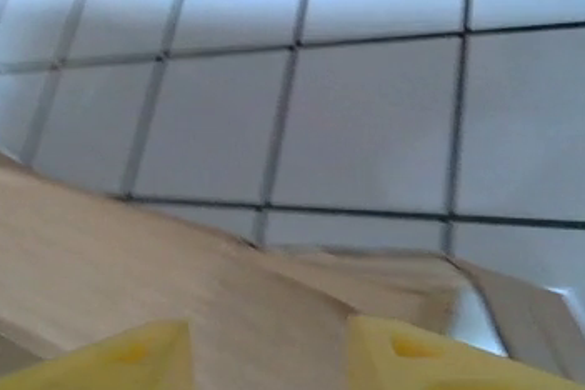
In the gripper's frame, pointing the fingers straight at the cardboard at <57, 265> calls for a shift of 0.060 m to the left and 0.053 m down.
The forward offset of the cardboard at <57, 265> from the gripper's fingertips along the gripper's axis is 0.083 m.
